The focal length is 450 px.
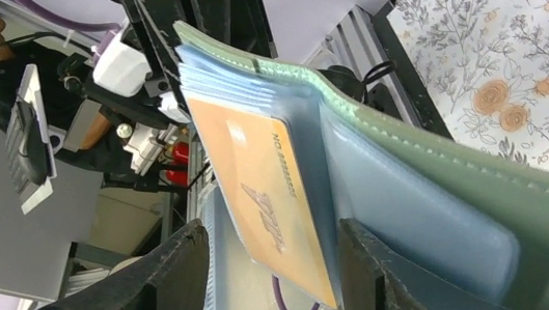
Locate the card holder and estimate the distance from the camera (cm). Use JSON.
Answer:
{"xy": [474, 195], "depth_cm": 9.7}

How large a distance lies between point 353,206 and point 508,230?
0.154ft

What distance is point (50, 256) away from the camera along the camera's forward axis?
209.9 cm

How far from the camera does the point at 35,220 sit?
2.148 m

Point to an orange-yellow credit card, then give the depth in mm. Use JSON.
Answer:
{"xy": [267, 195], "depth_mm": 156}

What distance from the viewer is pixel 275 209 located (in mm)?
158

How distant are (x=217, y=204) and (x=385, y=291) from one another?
846 millimetres

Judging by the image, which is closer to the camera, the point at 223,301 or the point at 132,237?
the point at 223,301

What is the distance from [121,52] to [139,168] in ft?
3.444

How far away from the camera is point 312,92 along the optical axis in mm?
129

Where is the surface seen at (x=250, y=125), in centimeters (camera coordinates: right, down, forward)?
(-0.7, -0.9, 14.1)

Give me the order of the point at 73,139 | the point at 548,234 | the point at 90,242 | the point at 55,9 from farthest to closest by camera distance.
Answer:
1. the point at 90,242
2. the point at 73,139
3. the point at 55,9
4. the point at 548,234

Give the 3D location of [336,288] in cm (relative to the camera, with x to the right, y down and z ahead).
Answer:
(2.3, 4.9, 16.4)

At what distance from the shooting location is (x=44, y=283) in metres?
2.021

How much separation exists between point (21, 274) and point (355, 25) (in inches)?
76.09

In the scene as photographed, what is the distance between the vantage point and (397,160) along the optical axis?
11.0 centimetres

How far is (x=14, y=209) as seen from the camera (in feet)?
6.932

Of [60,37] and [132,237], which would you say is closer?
[60,37]

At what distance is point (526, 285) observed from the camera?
9.4cm
